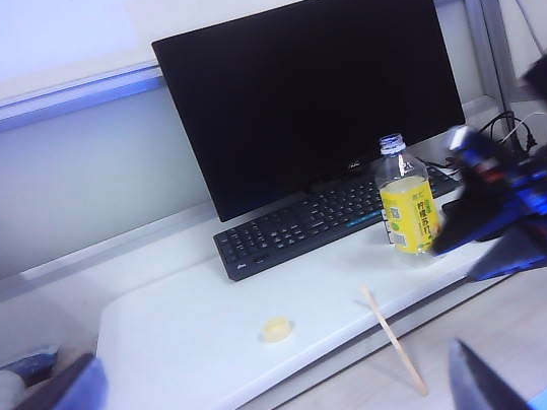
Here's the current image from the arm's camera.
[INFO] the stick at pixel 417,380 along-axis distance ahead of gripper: 0.255 m
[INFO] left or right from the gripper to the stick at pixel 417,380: Right
